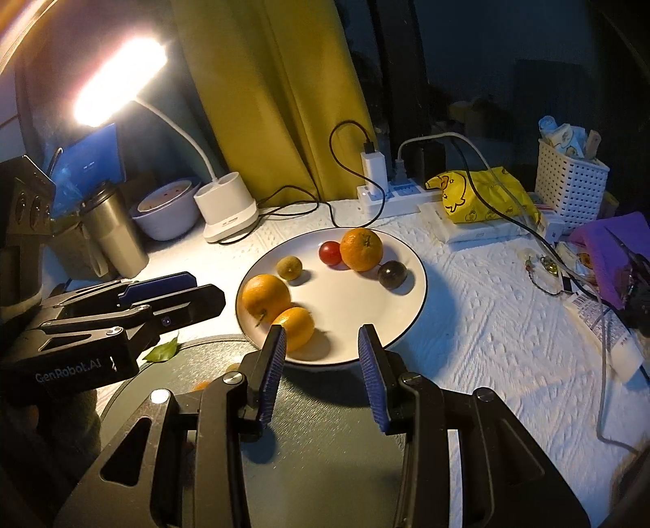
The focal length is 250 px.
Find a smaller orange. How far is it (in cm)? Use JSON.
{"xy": [362, 248], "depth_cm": 23.9}
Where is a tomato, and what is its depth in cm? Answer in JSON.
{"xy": [328, 252], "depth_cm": 26.7}
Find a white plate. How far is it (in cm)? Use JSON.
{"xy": [346, 299], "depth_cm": 23.7}
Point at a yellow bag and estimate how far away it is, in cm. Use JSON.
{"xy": [463, 208], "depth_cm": 25.2}
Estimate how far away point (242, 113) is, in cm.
31.7
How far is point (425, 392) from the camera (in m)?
0.07
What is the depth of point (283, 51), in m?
0.25
